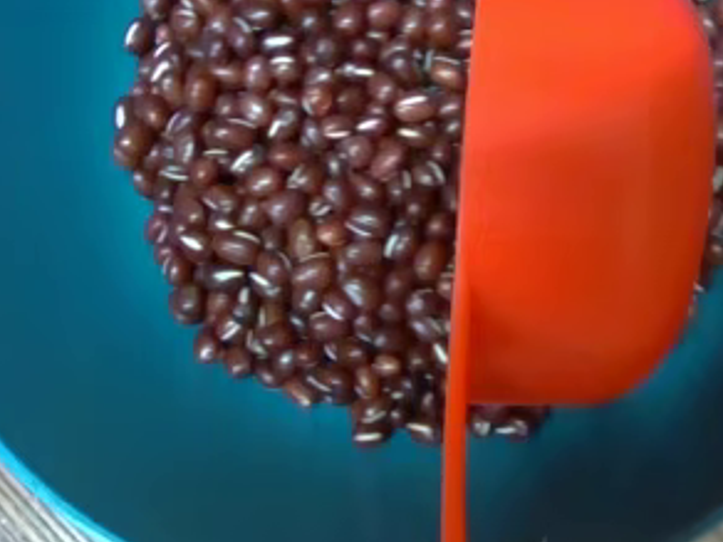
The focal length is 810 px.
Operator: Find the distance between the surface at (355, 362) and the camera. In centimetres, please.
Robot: 16.0 centimetres
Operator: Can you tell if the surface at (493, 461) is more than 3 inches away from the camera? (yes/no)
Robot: yes
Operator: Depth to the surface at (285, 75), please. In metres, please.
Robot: 0.165 metres
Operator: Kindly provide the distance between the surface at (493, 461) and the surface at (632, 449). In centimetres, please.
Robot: 2.9 centimetres
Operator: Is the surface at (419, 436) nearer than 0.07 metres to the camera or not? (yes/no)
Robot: no
